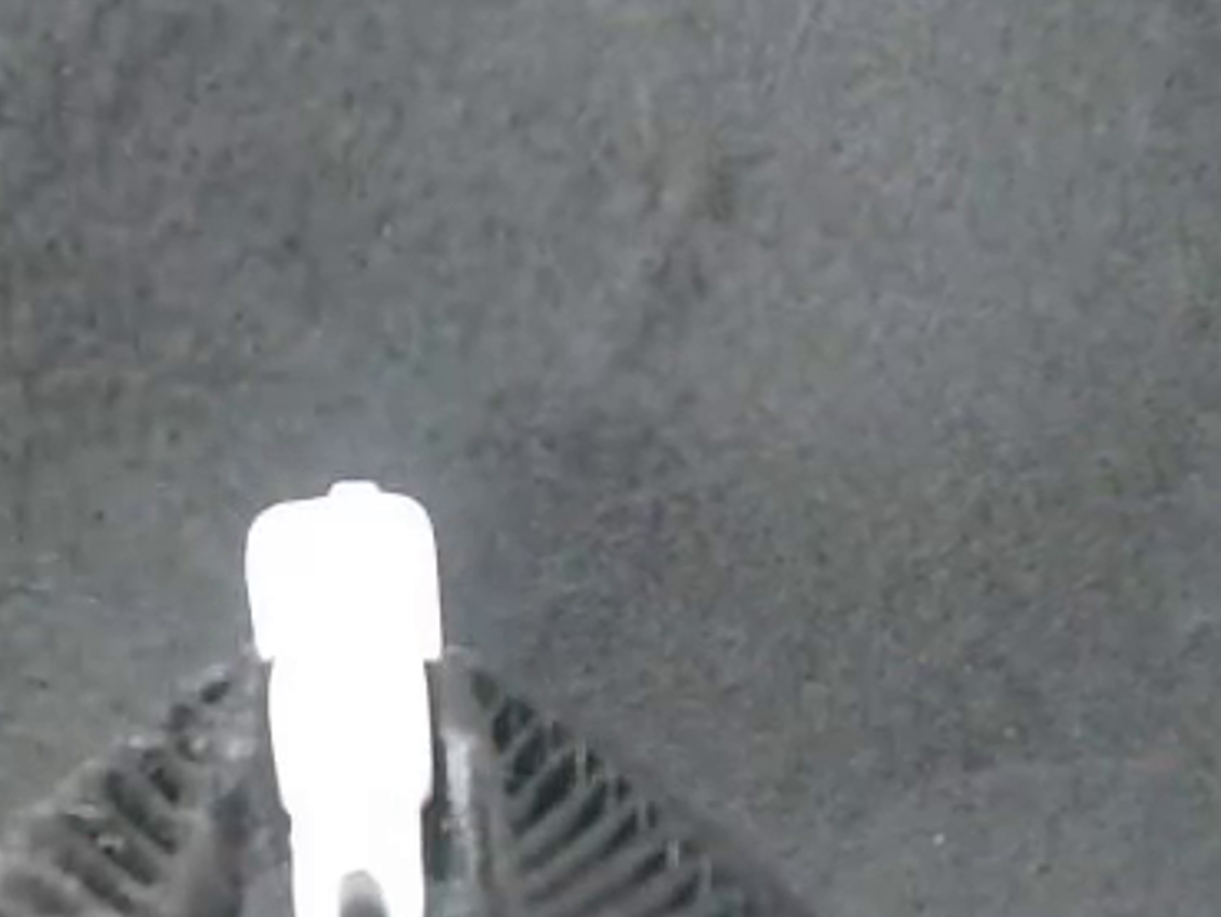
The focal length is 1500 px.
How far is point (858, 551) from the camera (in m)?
0.158
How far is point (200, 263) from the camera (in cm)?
14.5
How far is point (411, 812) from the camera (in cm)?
12.0
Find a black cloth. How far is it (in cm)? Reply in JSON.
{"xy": [1000, 226], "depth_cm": 15.3}
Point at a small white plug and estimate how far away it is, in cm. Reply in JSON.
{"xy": [339, 607], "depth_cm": 12.5}
